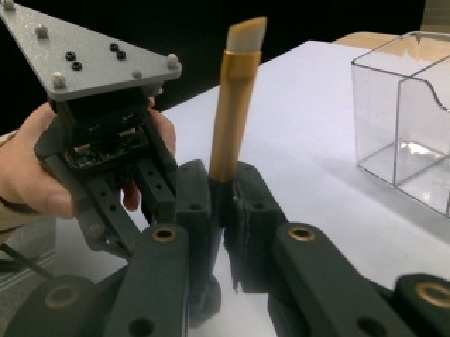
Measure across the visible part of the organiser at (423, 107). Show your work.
Actual size: about 12.6 cm
Edge pixels: (418, 31), (418, 200)
Apparent size = 200 - 31 = 169 px
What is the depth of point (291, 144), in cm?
34.1
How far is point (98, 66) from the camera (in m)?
0.132
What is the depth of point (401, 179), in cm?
23.7
